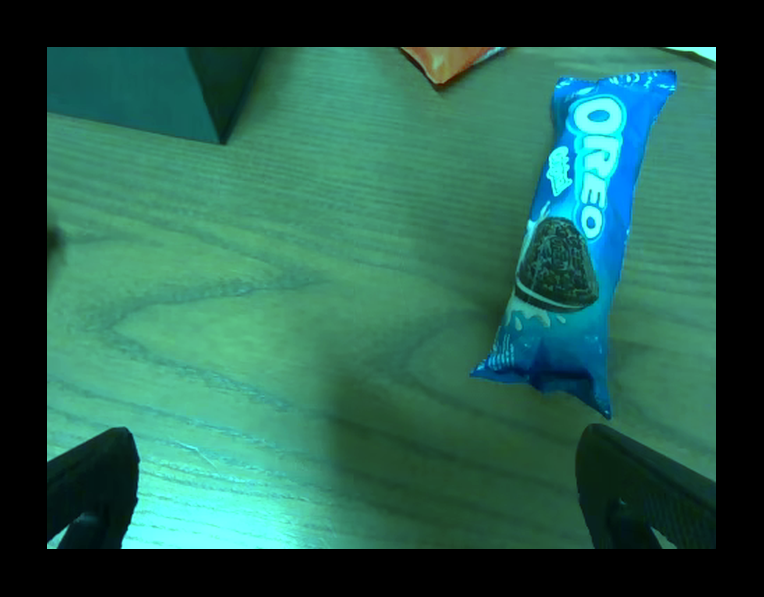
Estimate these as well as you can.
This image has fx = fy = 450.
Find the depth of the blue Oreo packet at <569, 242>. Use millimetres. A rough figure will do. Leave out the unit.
195

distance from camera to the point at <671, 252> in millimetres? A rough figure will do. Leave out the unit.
247

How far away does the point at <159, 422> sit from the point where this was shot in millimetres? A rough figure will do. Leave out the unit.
193

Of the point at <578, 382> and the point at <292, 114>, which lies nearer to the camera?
point at <578, 382>

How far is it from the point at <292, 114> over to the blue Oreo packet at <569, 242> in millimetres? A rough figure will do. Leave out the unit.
172

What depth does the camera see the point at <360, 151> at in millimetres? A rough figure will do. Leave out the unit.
257

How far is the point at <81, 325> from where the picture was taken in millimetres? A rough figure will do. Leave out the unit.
206

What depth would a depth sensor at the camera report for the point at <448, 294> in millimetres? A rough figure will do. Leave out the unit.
228

